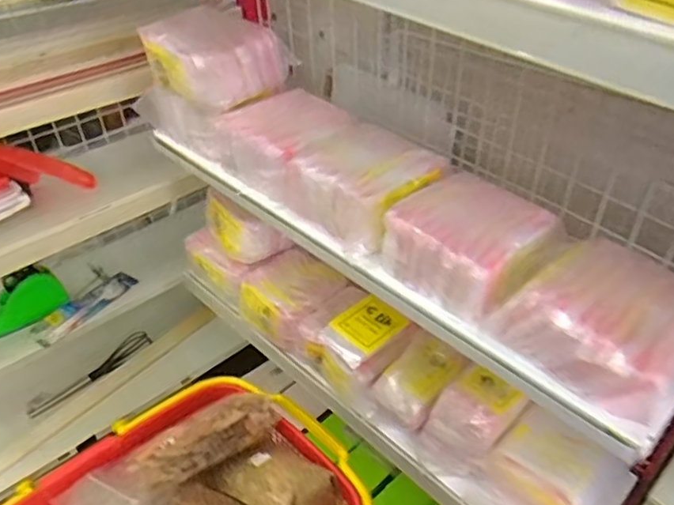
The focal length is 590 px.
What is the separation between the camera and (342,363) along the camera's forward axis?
3.176ft

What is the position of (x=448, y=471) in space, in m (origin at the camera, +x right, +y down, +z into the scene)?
(0.173, 0.338, 0.897)

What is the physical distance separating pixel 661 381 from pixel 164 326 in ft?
4.48

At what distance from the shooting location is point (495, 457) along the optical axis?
82.6cm

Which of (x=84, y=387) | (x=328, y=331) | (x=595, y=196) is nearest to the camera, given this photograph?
(x=595, y=196)

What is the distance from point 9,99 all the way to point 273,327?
0.68 meters

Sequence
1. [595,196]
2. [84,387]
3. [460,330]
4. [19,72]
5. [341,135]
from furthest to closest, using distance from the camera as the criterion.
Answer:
[84,387] > [19,72] > [341,135] > [595,196] > [460,330]

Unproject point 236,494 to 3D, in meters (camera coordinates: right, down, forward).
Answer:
(-0.105, 0.258, 0.637)

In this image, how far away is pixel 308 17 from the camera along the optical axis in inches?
40.37

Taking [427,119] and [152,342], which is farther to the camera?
[152,342]

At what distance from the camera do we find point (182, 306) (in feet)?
5.50

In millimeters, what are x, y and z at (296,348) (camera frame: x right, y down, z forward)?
(-70, 173, 1064)

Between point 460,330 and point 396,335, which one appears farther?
point 396,335

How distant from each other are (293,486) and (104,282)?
3.326 feet

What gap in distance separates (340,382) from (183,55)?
0.56 metres

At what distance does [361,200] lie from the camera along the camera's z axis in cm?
75.9

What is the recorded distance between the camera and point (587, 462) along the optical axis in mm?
793

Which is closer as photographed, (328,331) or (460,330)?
(460,330)

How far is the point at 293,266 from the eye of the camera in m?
1.15

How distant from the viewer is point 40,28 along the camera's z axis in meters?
1.20

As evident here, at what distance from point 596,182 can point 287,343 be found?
1.945ft

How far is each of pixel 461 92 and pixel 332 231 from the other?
29.5 centimetres

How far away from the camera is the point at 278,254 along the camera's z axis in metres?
1.17
